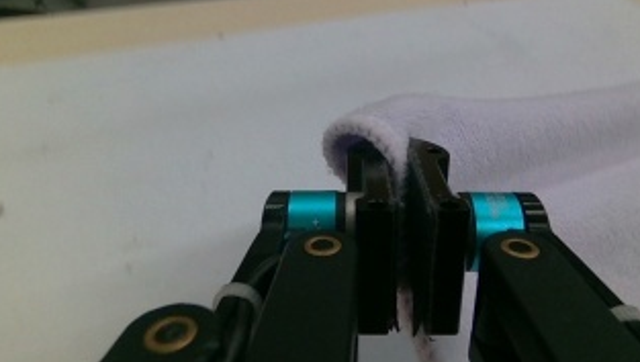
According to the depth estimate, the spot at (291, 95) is 25 cm from the camera.
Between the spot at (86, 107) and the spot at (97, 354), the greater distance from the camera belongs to the spot at (86, 107).
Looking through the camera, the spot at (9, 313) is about 16 cm away.
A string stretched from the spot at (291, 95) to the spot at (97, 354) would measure 15 cm.
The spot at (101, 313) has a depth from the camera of 16 cm.
